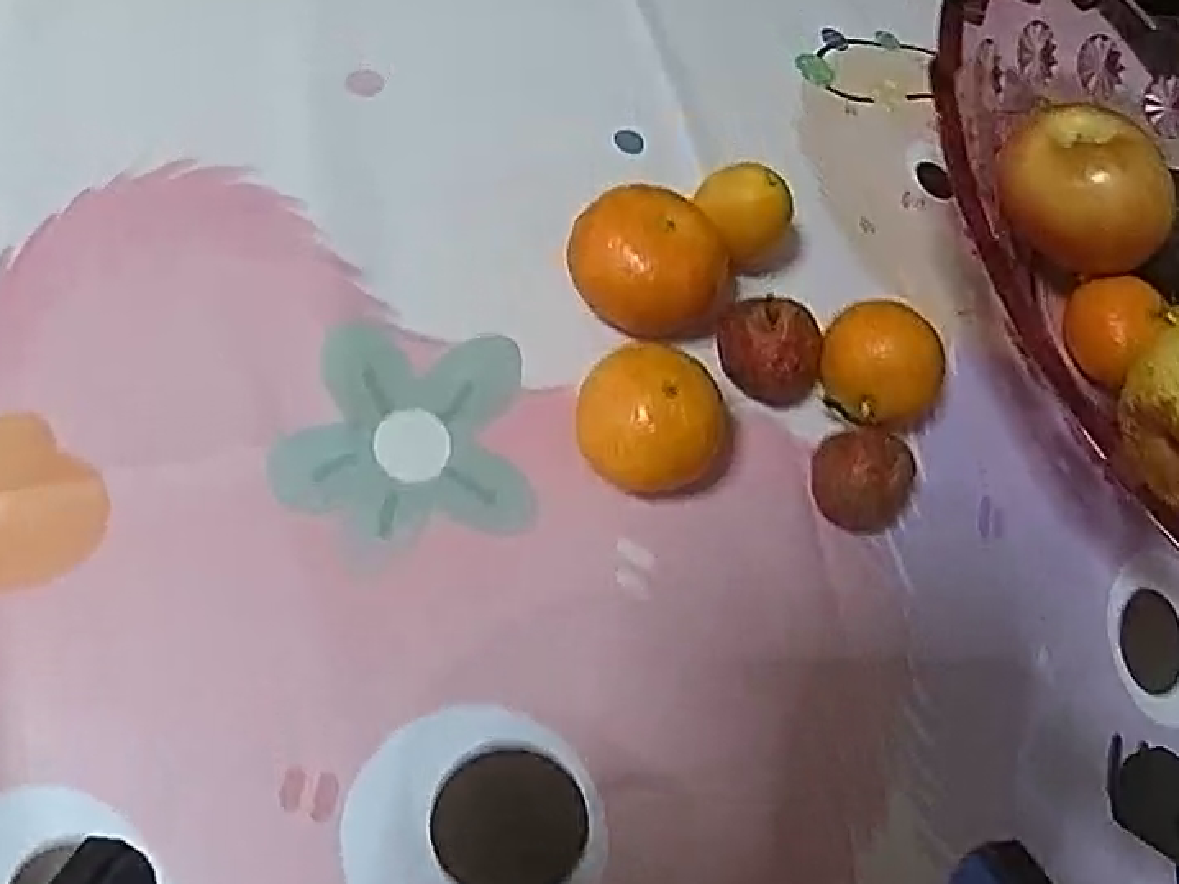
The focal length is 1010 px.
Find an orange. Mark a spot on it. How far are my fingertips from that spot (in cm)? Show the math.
Where the fingertips would meet: pixel (540, 839), depth ~ 13.1 cm
Orange: pixel (641, 258), depth ~ 27.0 cm
Ahead = object depth - fingertip depth = 27.0 - 13.1 = 13.9 cm
Right of the fingertips ~ 2.8 cm
Down from the fingertips ~ -12.3 cm
Distance = sqrt(ahead**2 + right**2 + down**2) = sqrt(13.9**2 + 2.8**2 + (-12.3)**2) = 18.8 cm
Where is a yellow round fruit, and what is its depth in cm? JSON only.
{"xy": [878, 353], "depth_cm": 28.1}
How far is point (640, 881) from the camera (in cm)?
25.8
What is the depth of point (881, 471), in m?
0.280
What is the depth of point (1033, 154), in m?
0.300
